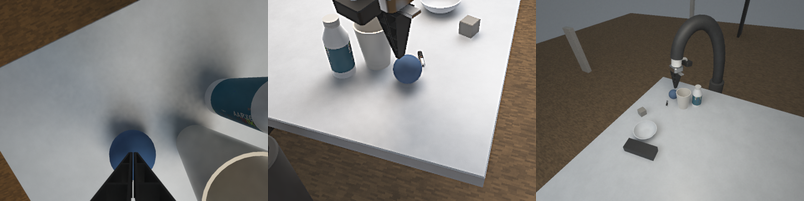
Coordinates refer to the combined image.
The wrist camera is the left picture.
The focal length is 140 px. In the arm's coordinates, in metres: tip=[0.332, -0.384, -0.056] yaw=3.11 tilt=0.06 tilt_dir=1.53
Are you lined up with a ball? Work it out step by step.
Ball: at (132, 144)
Going straight down, the gripper lands at: (133, 151)
Gap right in the image ≈ -0.001 m
Gap up in the image ≈ 0.006 m
Image right, in the arm's axes = (cos(yaw), sin(yaw)) = (cos(3.11), sin(3.11)) = (-1.000, 0.032)
Image up, in the arm's axes = (-sin(yaw), cos(yaw)) = (-0.032, -1.000)
Move = gap right * image right + gap up * image up = -0.001 * (-1.000, 0.032) + 0.006 * (-0.032, -1.000) = (0.001, -0.006) m
Target = tip + move = (0.332, -0.384) + (0.001, -0.006) = (0.333, -0.390) m
Length of the move = sqrt(0.001^2 + (-0.006)^2) = 0.006 m
Lined up (within 0.02 m)? 0.006 < 0.02, so yes
